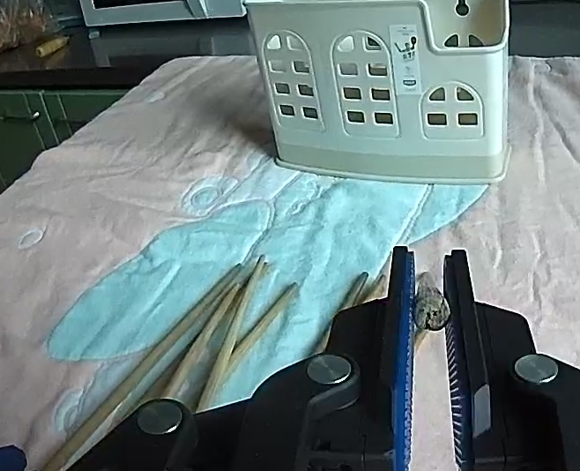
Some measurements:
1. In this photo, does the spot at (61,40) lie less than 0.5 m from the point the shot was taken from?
no
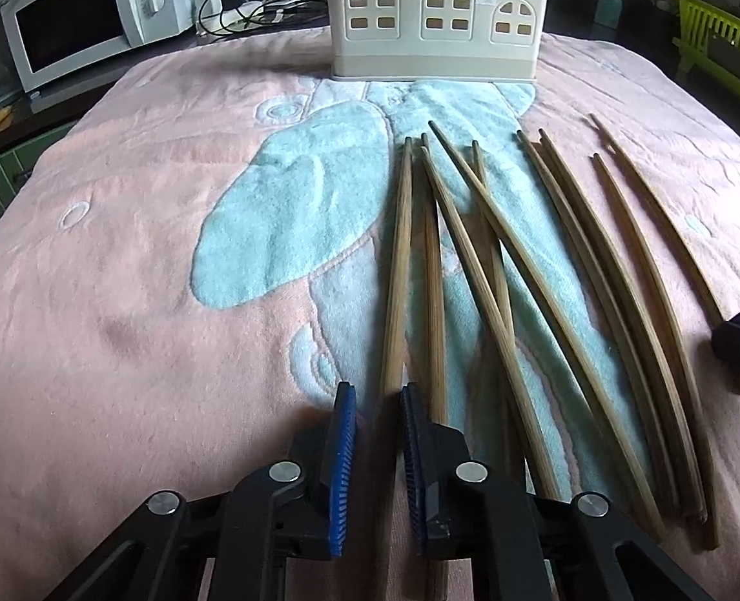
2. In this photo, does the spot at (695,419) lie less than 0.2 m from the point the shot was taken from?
yes
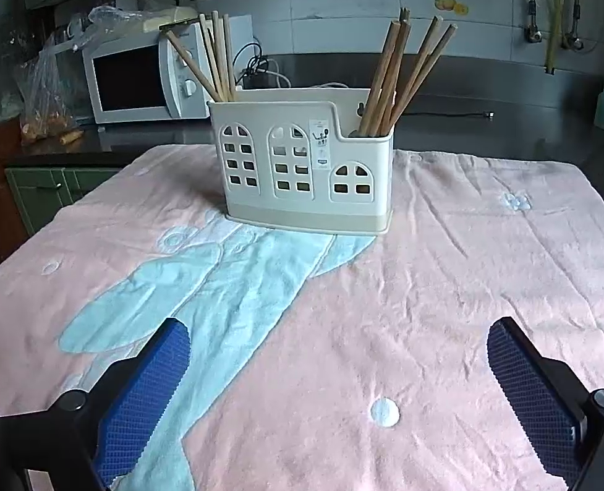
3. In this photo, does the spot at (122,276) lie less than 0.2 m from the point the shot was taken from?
no
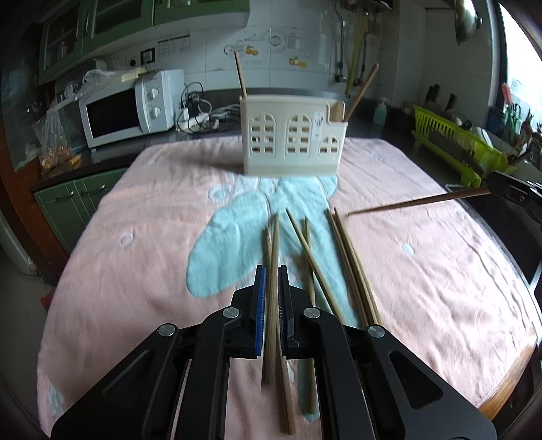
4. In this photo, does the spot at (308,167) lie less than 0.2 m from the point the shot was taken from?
no
